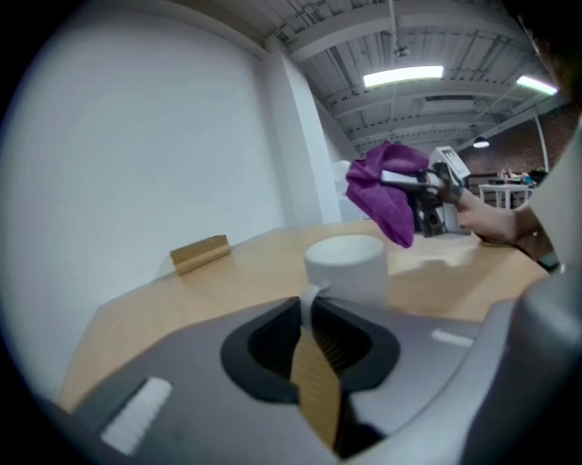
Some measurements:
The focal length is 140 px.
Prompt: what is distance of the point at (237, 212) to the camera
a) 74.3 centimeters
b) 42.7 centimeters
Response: a

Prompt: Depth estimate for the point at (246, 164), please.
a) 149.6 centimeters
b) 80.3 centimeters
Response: b

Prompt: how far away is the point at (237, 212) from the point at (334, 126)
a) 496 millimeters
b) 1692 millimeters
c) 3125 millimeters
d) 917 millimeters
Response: c

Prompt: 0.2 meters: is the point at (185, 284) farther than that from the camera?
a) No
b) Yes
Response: b

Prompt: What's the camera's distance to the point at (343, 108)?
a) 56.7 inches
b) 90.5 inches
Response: b

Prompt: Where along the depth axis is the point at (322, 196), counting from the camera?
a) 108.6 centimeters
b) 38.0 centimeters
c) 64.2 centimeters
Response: a

